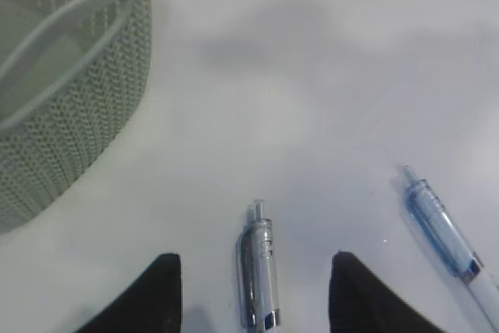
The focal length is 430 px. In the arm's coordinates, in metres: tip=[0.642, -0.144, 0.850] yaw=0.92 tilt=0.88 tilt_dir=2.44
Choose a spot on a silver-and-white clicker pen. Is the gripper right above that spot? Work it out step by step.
Silver-and-white clicker pen: pixel (260, 306)
Going straight down, the gripper lands at: (242, 330)
Offset right in the picture ≈ 0.008 m
Offset up in the picture ≈ 0.008 m
Picture right, in the arm's axes = (cos(yaw), sin(yaw)) = (cos(0.92), sin(0.92)) = (0.606, 0.796)
Picture up, in the arm's axes = (-sin(yaw), cos(yaw)) = (-0.796, 0.606)
Move = offset right × picture right + offset up × picture up = 0.008 × (0.606, 0.796) + 0.008 × (-0.796, 0.606) = (-0.002, 0.011) m
Goal = tip + move = (0.642, -0.144) + (-0.002, 0.011) = (0.640, -0.133) m
Distance to move = √((-0.002)² + 0.011²) = 0.011 m
Lined up (within 0.02 m)? 0.011 < 0.02, so yes
